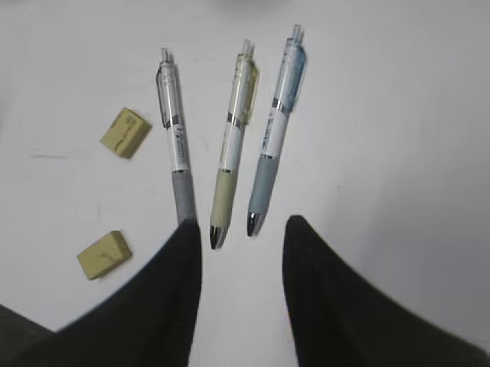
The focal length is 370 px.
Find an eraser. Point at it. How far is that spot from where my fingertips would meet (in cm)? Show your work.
Where the fingertips would meet: at (243, 248), depth ≈ 12.1 cm
Eraser: at (128, 130), depth ≈ 28.4 cm
Ahead = object depth - fingertip depth = 28.4 - 12.1 = 16.3 cm
Right of the fingertips ≈ -8.8 cm
Down from the fingertips ≈ -5.5 cm
Total distance = √(ahead² + right² + down²) = √(16.3² + (-8.8)² + (-5.5)²) = 19.3 cm
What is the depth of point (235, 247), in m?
0.263
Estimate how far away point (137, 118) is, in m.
0.284
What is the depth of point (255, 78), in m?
0.276
